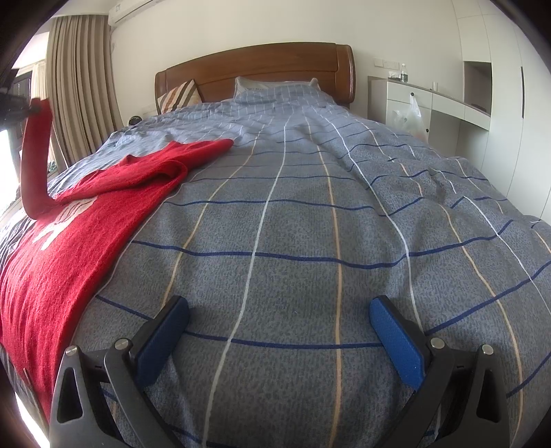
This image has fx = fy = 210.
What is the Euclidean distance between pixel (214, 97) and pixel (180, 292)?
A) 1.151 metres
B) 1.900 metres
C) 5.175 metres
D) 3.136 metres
B) 1.900 metres
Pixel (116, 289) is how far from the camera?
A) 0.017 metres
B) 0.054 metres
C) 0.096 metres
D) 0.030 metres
C) 0.096 metres
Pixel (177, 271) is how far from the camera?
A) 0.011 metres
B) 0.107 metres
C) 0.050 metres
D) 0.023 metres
B) 0.107 metres
